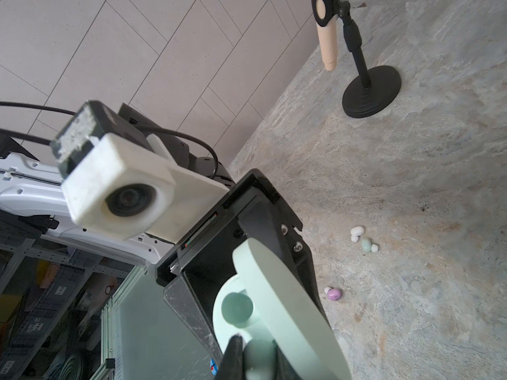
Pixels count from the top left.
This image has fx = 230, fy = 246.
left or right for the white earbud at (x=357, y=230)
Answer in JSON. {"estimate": "right"}
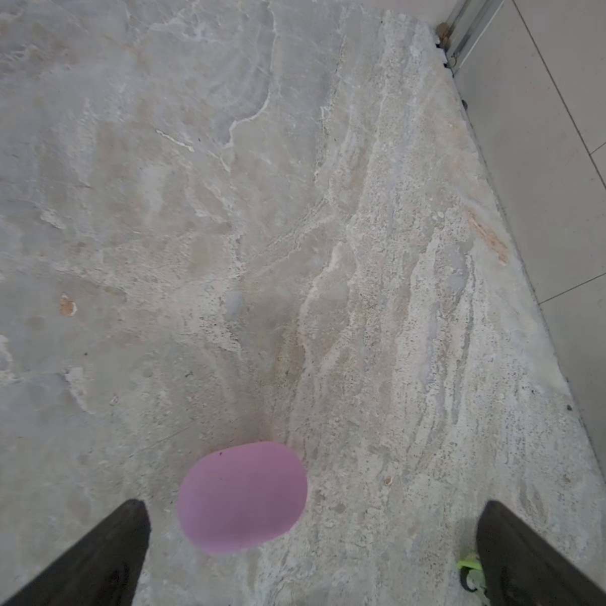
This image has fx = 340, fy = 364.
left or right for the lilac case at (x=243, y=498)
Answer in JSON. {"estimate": "left"}
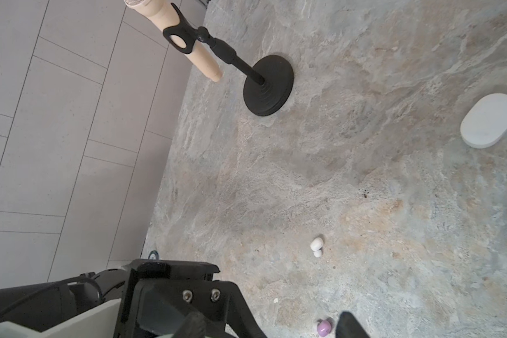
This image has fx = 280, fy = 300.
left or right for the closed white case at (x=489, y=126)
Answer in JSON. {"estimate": "right"}
